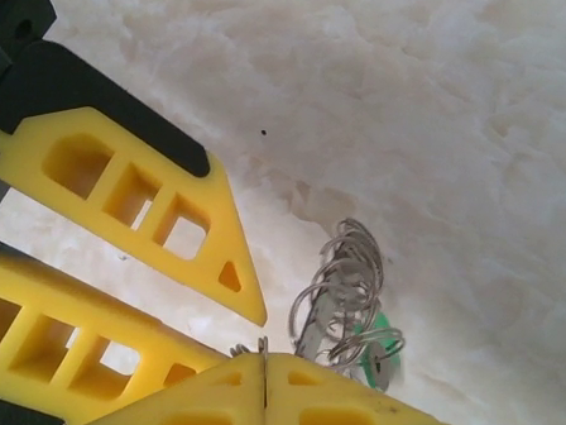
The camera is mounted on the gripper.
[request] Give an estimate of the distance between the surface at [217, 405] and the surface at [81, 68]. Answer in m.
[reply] About 0.063 meters
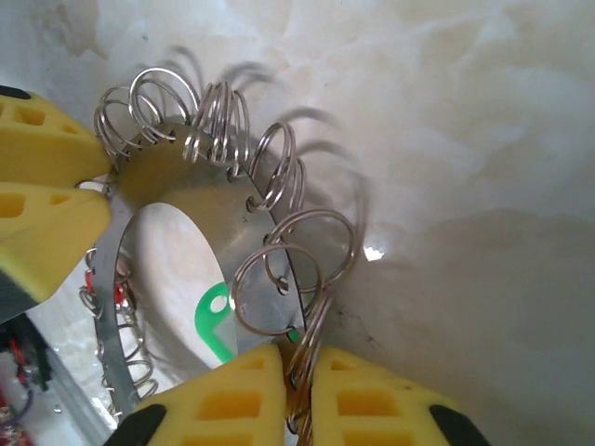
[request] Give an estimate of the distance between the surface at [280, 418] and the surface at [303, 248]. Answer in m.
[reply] About 0.042 meters
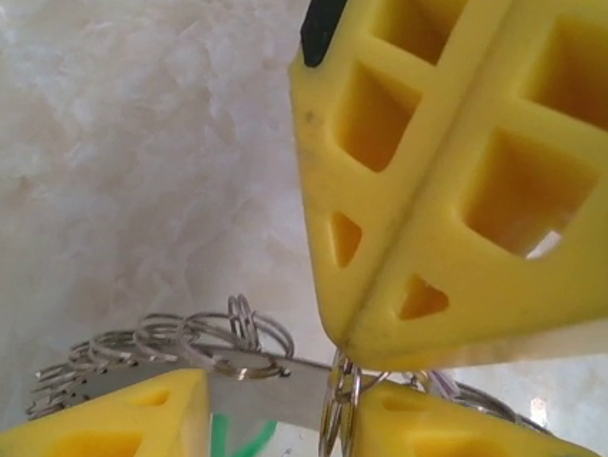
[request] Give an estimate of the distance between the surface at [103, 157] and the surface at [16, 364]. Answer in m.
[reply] About 0.121 meters
